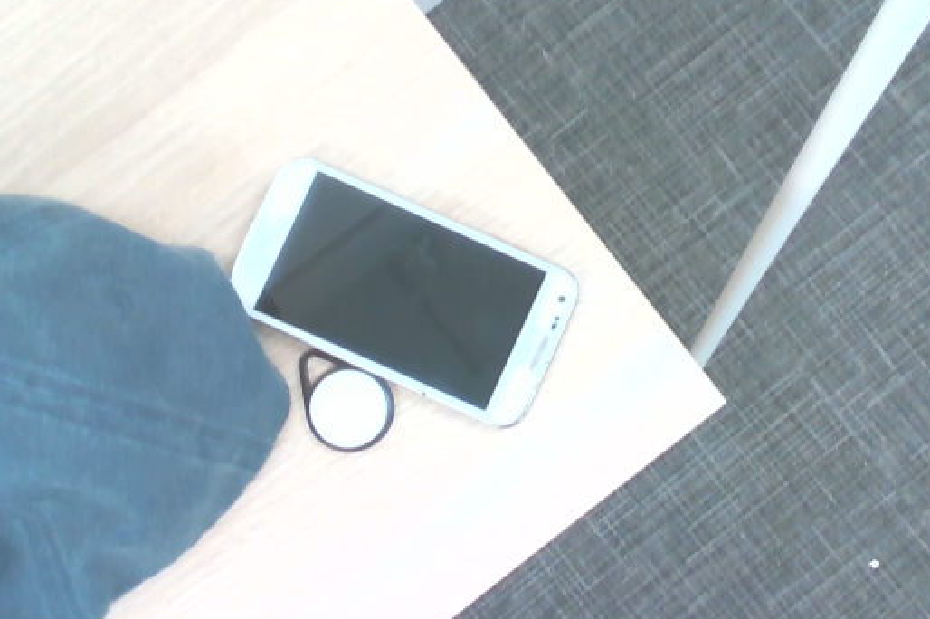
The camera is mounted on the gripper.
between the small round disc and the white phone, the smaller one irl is the small round disc.
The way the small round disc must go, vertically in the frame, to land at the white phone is up.
